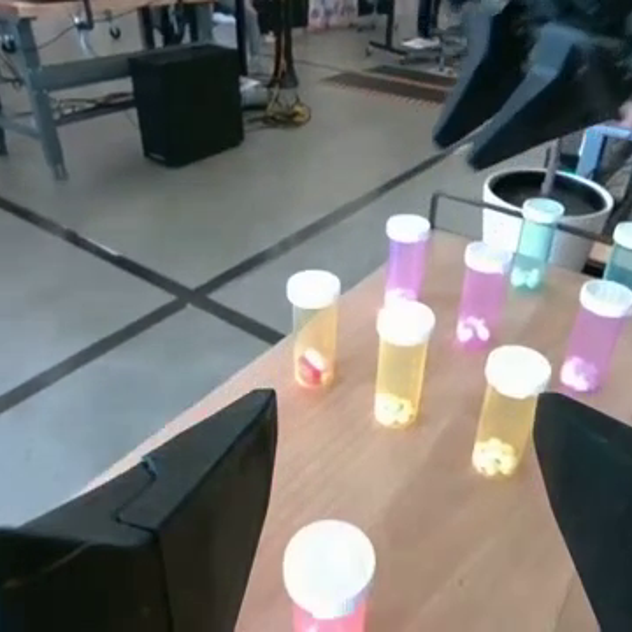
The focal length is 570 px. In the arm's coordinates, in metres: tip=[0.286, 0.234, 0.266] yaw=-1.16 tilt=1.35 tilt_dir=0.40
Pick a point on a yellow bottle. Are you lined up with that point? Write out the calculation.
Yellow bottle: pixel (520, 369)
Spot straight below the gripper: below the image
Gap right in the image ≈ 0.058 m
Gap up in the image ≈ 0.110 m
Image right, in the arm's axes = (cos(yaw), sin(yaw)) = (cos(-1.16), sin(-1.16)) = (0.399, -0.917)
Image up, in the arm's axes = (-sin(yaw), cos(yaw)) = (0.917, 0.399)
Move = gap right × image right + gap up × image up = 0.058 × (0.399, -0.917) + 0.110 × (0.917, 0.399) = (0.124, -0.009) m
New position = tip + move = (0.286, 0.234) + (0.124, -0.009) = (0.410, 0.225) m
Distance to move = √(0.124² + (-0.009)²) = 0.124 m
Lined up (within 0.02 m)? 0.124 ≥ 0.02, so no
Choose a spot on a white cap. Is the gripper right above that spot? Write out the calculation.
White cap: pixel (329, 553)
Spot straight below the gripper: below the image
Gap right in the image ≈ -0.019 m
Gap up in the image ≈ 0.020 m
Image right, in the arm's axes = (cos(yaw), sin(yaw)) = (cos(-1.16), sin(-1.16)) = (0.399, -0.917)
Image up, in the arm's axes = (-sin(yaw), cos(yaw)) = (0.917, 0.399)
Move = gap right × image right + gap up × image up = -0.019 × (0.399, -0.917) + 0.020 × (0.917, 0.399) = (0.011, 0.025) m
New position = tip + move = (0.286, 0.234) + (0.011, 0.025) = (0.297, 0.259) m
Distance to move = √(0.011² + 0.025²) = 0.027 m
Lined up (within 0.02 m)? 0.027 ≥ 0.02, so no
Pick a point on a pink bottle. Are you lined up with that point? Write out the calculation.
Pink bottle: pixel (604, 313)
Spot straight below the gripper: below the image
Gap right in the image ≈ 0.114 m
Gap up in the image ≈ 0.164 m
Image right, in the arm's axes = (cos(yaw), sin(yaw)) = (cos(-1.16), sin(-1.16)) = (0.399, -0.917)
Image up, in the arm's axes = (-sin(yaw), cos(yaw)) = (0.917, 0.399)
Move = gap right × image right + gap up × image up = 0.114 × (0.399, -0.917) + 0.164 × (0.917, 0.399) = (0.196, -0.039) m
New position = tip + move = (0.286, 0.234) + (0.196, -0.039) = (0.482, 0.195) m
Distance to move = √(0.196² + (-0.039)²) = 0.200 m
Lined up (within 0.02 m)? 0.200 ≥ 0.02, so no
